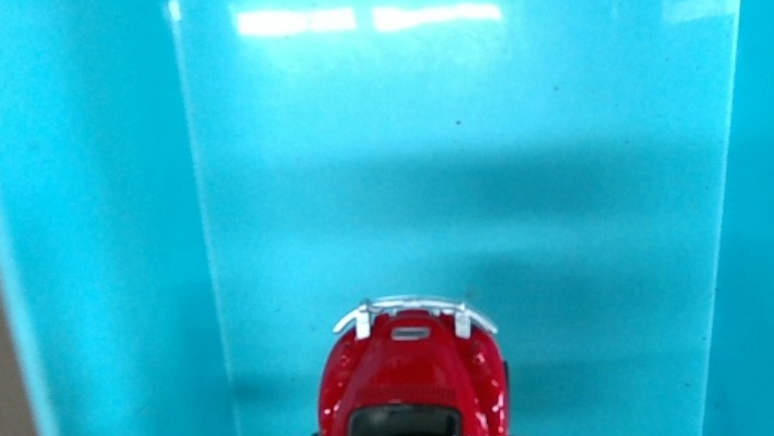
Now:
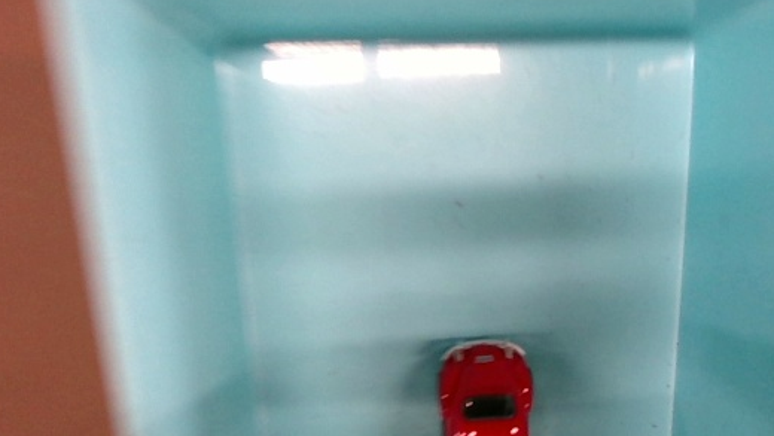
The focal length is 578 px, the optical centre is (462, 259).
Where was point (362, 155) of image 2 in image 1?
[339, 66]
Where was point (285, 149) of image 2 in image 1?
[245, 60]
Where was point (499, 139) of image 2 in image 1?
[503, 45]
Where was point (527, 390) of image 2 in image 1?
moved
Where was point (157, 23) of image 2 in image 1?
out of view
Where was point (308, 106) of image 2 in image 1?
[272, 6]
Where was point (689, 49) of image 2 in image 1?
out of view
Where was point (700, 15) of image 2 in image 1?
out of view
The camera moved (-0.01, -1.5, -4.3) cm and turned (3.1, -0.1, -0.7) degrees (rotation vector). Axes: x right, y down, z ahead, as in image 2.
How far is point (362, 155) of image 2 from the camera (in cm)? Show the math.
Match in image 1: (339, 66)
Lens distortion: small
Without the rotation = (339, 66) rotated by (-3.1, 0.1, 0.7) degrees = (344, 99)
Shift in y = 99 − 155 = -56 px
Pixels from centre = 99 − 259 = -160 px
Depth = (focal length × move down − pixels from centre × move ahead) / shift = (578 × (-1.5) − (-160) × (-4.3)) / (-56) = (-867 − 688) / (-56) = -1555 / (-56) = 27.8 cm
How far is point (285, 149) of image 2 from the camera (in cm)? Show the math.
Match in image 1: (245, 60)
Lens distortion: small
Without the rotation = (245, 60) rotated by (-3.1, 0.1, 0.7) degrees = (252, 92)
Shift in y = 92 − 149 = -57 px
Pixels from centre = 92 − 259 = -167 px
Depth = (focal length × move down − pixels from centre × move ahead) / shift = (578 × (-1.5) − (-167) × (-4.3)) / (-57) = (-867 − 718.1) / (-57) = -1585.1 / (-57) = 27.8 cm
